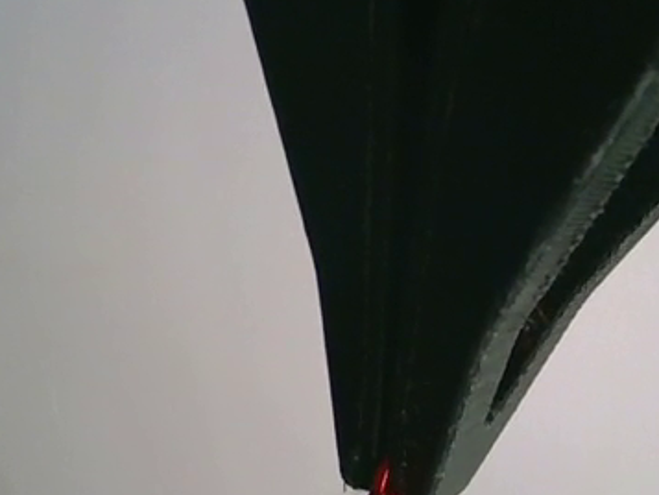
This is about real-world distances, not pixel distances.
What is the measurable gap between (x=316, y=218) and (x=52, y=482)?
0.705 metres

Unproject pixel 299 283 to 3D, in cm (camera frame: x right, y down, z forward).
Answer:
(-2.9, 3.6, 70.5)

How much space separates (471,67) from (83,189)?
2.195 feet

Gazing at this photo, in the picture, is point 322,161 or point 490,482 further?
point 490,482

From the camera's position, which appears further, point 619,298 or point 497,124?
point 619,298

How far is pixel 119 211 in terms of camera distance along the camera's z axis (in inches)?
27.10

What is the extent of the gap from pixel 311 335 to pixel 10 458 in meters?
0.316

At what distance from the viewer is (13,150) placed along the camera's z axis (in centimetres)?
67.9

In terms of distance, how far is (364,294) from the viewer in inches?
3.14

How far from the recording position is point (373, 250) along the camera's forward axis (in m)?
0.077

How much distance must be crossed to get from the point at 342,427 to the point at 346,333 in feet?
0.047

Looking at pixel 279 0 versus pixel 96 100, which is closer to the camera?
pixel 279 0

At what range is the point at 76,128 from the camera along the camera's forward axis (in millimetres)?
683

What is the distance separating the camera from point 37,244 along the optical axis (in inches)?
26.87

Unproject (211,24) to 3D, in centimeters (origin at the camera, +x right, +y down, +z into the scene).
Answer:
(-10.9, -20.4, 69.3)

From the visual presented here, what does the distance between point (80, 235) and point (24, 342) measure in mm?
116

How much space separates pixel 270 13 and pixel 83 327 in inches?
26.10

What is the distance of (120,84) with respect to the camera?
2.251 feet

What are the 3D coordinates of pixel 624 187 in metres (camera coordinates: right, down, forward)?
(0.039, -0.008, 0.096)

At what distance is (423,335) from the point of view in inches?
3.01

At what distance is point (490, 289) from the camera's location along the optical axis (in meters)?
0.069
